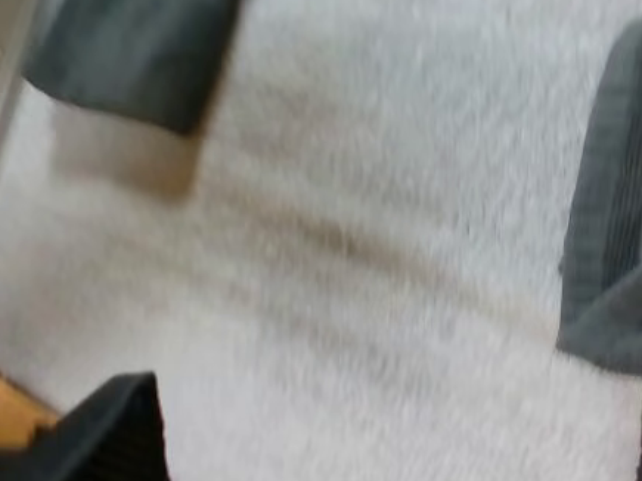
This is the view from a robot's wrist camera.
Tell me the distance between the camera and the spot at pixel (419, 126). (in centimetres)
42.9
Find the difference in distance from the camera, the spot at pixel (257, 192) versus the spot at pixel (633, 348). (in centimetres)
15.4
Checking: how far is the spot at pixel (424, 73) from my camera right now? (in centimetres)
43.3
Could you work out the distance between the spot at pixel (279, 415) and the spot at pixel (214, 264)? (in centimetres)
9.5
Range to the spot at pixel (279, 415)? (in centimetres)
44.7
